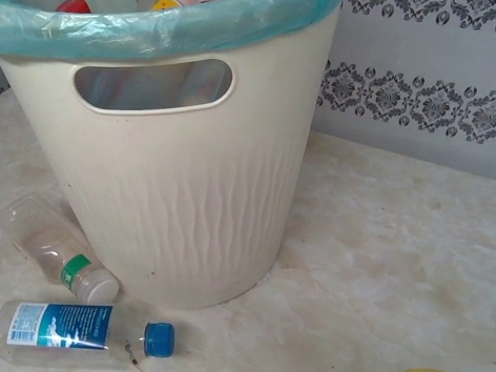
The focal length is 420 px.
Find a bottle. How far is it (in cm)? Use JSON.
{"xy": [42, 334], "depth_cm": 36.0}
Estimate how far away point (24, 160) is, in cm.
61.5
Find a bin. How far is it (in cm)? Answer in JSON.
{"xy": [180, 192], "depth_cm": 29.4}
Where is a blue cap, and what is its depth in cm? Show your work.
Location: (159, 334)
Endpoints: (159, 323), (159, 357)
Size in pixels = 357 − 323 = 34 px
Physical size ≈ 3.0 cm
Depth = focal length × physical size ÷ size in pixels = 420 × 3.0 ÷ 34 = 37.1 cm
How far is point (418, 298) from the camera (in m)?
0.42
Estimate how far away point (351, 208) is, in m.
0.51
